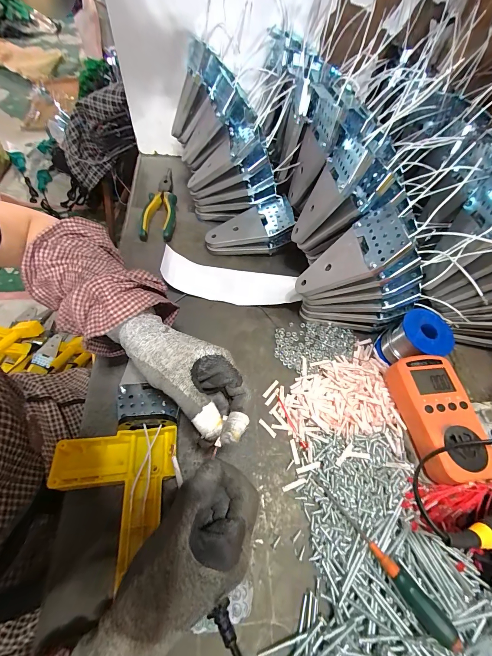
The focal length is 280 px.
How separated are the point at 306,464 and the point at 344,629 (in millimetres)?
128

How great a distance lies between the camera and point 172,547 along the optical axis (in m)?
0.187

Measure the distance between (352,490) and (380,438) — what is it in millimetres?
65

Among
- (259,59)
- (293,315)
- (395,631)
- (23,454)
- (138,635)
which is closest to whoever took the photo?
(138,635)

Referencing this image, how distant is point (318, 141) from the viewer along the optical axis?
0.346 metres

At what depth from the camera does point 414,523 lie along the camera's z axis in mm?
278

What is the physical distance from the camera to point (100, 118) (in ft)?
1.915

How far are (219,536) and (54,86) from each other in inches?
113.48

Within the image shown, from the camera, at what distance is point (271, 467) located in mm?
317

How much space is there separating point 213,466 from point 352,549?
6.59 inches

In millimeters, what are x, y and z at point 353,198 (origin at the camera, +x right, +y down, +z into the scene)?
(122, -146, 321)

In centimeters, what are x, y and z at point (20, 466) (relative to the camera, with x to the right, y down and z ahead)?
(-22.5, 13.8, 28.4)

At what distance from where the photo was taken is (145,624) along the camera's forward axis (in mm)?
170

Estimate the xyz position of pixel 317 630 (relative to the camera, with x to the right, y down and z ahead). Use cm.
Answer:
(6.2, 26.1, 24.6)

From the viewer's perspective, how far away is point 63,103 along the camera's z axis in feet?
6.712

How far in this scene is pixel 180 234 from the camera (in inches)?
18.59

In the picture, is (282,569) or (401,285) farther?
(401,285)

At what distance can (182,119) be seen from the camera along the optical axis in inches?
19.31

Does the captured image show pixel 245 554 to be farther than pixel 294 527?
No

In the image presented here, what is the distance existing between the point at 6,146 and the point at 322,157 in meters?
2.324

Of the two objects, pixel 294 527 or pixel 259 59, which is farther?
pixel 259 59

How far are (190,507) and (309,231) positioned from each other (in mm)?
332

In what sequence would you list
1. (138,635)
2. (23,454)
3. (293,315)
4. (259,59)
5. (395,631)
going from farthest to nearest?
(259,59), (293,315), (23,454), (395,631), (138,635)
